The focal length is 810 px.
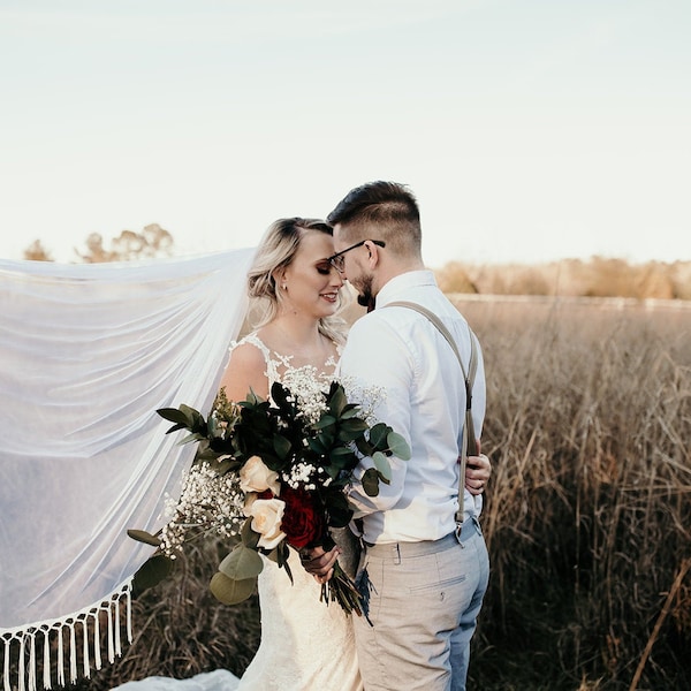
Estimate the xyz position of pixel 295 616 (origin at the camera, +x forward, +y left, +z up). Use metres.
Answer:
(2.99, 0.19, -1.00)

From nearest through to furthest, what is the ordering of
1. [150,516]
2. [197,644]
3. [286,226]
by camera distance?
[150,516]
[286,226]
[197,644]

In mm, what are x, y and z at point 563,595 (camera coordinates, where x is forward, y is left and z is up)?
(5188, -1399, -1606)

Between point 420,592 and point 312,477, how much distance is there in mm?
509

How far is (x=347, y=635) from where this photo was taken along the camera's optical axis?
2.91 m

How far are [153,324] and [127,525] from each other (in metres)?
0.77

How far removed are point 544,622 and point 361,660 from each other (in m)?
2.73

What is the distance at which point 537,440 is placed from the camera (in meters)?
5.21

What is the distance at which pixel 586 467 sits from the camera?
5.03 meters

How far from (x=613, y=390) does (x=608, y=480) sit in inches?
25.6

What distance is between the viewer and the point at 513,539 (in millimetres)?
5184

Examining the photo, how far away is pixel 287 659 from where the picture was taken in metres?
3.03

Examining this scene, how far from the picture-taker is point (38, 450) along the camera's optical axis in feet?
9.52

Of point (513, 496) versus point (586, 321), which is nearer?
point (513, 496)

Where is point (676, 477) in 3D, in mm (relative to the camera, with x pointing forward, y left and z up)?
(4723, -1933, -770)

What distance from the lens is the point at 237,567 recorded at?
7.05ft

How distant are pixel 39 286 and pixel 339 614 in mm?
1624

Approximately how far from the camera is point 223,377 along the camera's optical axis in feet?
10.6

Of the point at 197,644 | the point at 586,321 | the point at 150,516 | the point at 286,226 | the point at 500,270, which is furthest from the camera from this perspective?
the point at 500,270

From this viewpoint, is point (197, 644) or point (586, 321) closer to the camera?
point (197, 644)

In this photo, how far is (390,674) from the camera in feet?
8.00

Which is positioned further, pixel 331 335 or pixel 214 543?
pixel 214 543

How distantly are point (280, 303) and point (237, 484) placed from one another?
1.35m
